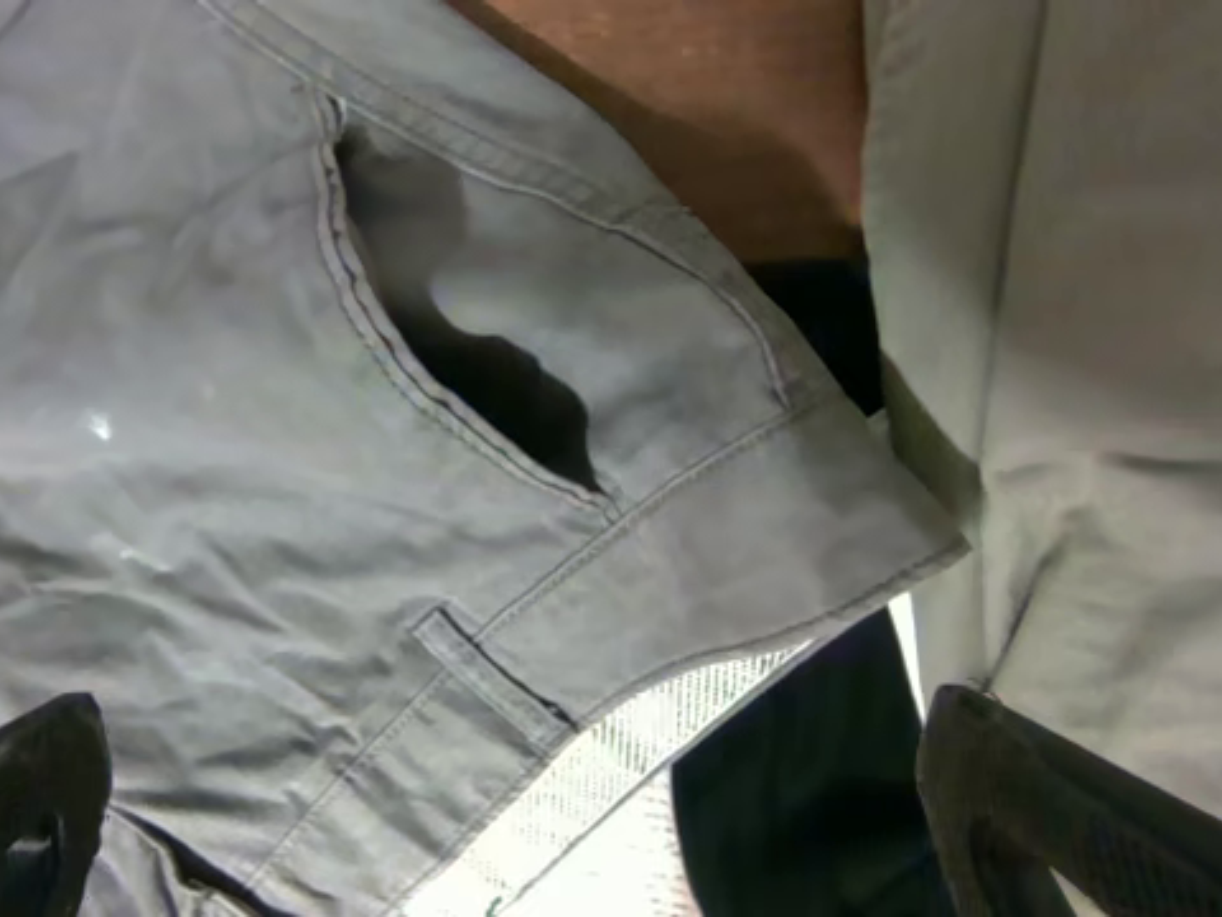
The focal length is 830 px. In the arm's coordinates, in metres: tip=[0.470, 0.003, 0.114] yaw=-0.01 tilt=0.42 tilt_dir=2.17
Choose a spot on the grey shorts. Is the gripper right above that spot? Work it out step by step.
Grey shorts: pixel (380, 447)
Going straight down, the gripper lands at: (610, 580)
Error right in the image ≈ -0.046 m
Error up in the image ≈ 0.030 m
Image right, in the arm's axes = (cos(yaw), sin(yaw)) = (cos(-0.01), sin(-0.01)) = (1.000, -0.010)
Image up, in the arm's axes = (-sin(yaw), cos(yaw)) = (0.010, 1.000)
Move = error right × image right + error up × image up = -0.046 × (1.000, -0.010) + 0.030 × (0.010, 1.000) = (-0.046, 0.030) m
Target = tip + move = (0.470, 0.003) + (-0.046, 0.030) = (0.424, 0.033) m
Distance to move = √((-0.046)² + 0.030²) = 0.055 m
Lined up (within 0.02 m)? 0.055 ≥ 0.02, so no
